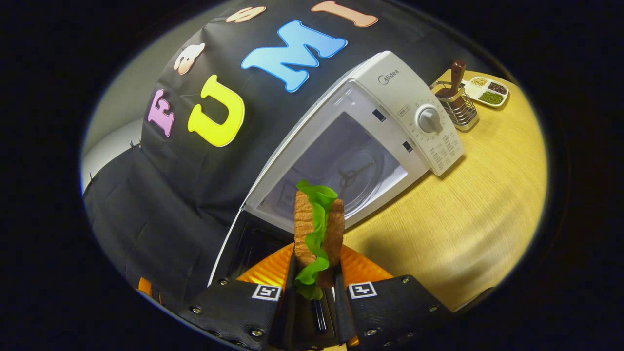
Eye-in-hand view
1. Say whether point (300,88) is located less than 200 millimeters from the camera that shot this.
No
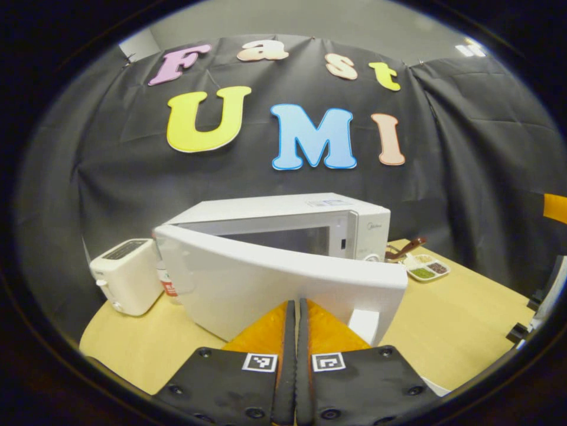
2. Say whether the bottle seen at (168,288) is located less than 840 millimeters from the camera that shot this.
Yes
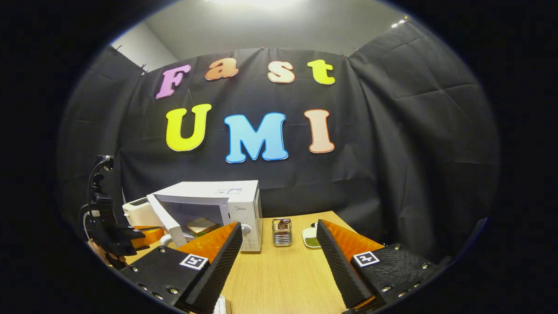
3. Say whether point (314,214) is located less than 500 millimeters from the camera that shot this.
No
